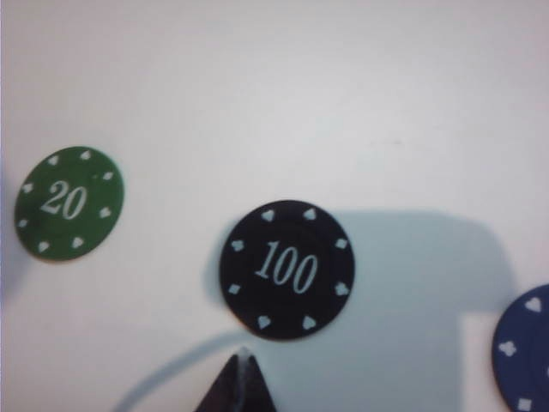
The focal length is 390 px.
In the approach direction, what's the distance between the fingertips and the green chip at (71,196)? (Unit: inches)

Approximately 1.9 in

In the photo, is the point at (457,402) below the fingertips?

Yes

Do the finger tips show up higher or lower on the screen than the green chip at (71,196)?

Lower

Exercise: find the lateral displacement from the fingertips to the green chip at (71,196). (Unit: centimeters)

Left: 6.1 cm

